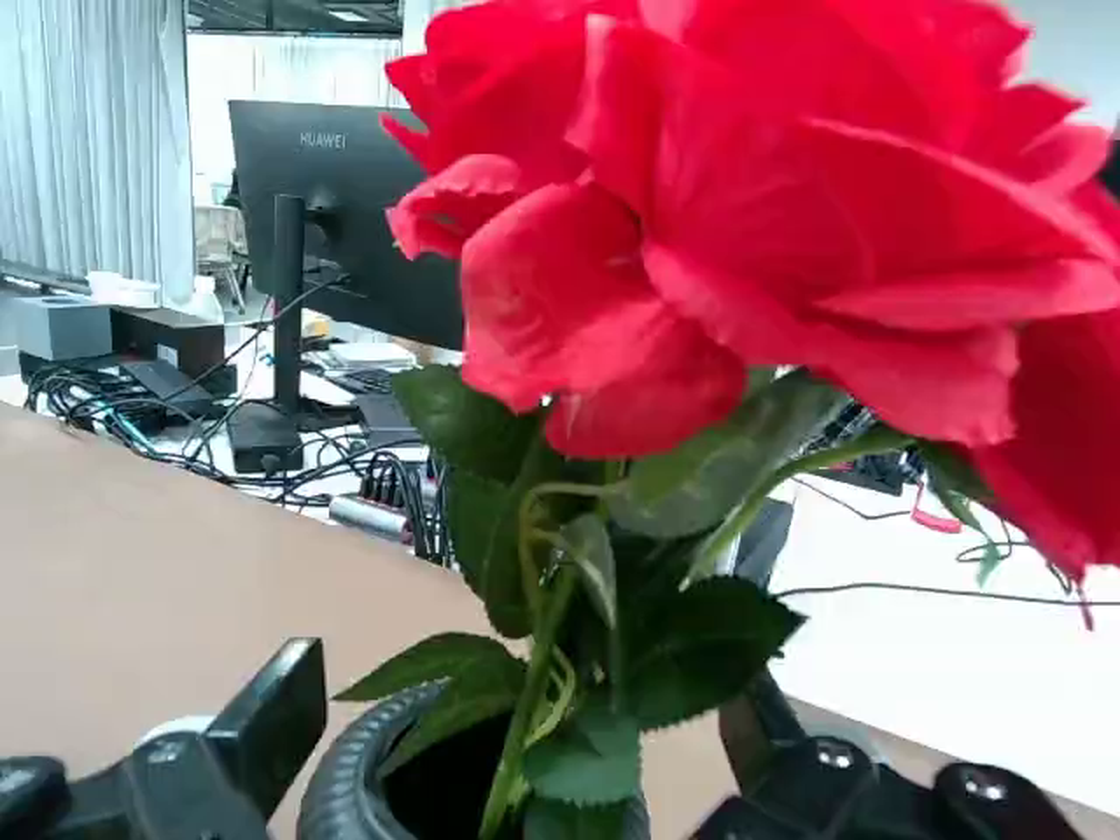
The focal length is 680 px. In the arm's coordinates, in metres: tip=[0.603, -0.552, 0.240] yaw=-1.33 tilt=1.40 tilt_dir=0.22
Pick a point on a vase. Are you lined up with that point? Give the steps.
Vase: pixel (433, 797)
Spot straight below the gripper: (527, 649)
Offset right in the image ≈ -0.020 m
Offset up in the image ≈ 0.011 m (measured in the arm's xy plane; from this camera angle, the point appears below the landing spot)
Image right, in the arm's axes = (cos(yaw), sin(yaw)) = (cos(-1.33), sin(-1.33)) = (0.238, -0.971)
Image up, in the arm's axes = (-sin(yaw), cos(yaw)) = (0.971, 0.238)
Move = offset right * image right + offset up * image up = -0.020 * (0.238, -0.971) + 0.011 * (0.971, 0.238) = (0.006, 0.022) m
Target = tip + move = (0.603, -0.552) + (0.006, 0.022) = (0.609, -0.530) m
Length of the move = sqrt(0.006^2 + 0.022^2) = 0.023 m
Lined up (within 0.02 m)? 0.023 >= 0.02, so no
